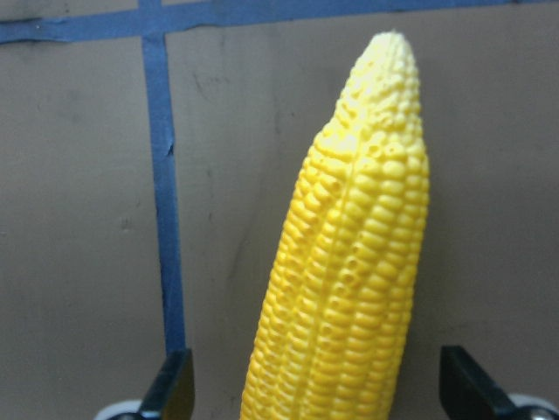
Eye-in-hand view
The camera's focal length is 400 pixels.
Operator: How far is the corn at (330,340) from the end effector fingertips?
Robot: about 4.9 cm
